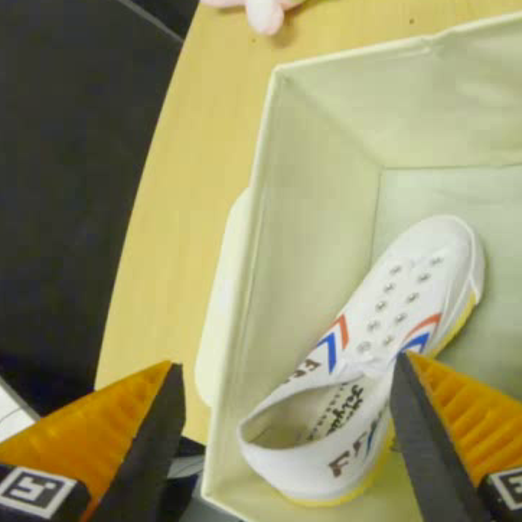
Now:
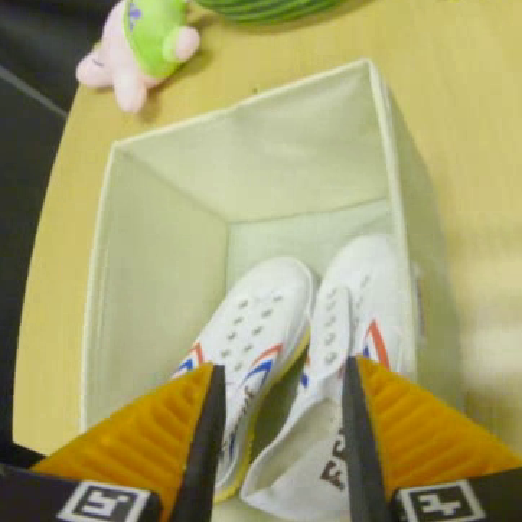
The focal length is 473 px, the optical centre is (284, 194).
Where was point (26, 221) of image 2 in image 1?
[131, 147]
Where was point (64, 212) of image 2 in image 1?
[179, 142]
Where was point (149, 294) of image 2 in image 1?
[296, 253]
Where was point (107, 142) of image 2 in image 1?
[233, 68]
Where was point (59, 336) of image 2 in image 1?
[163, 278]
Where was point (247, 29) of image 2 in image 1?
out of view
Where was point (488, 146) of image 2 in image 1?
out of view
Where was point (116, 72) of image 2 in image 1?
out of view
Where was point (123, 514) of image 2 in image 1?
on the gripper
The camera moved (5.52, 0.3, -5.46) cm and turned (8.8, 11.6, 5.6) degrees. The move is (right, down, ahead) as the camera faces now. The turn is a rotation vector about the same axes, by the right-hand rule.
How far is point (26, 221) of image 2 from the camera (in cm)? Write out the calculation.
In image 1: (131, 147)
Lens distortion: too large to triangulate
Depth by eye ≈ 94.2 cm
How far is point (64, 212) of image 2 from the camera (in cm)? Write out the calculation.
In image 1: (179, 142)
Lens distortion: too large to triangulate
Depth by eye ≈ 62.7 cm
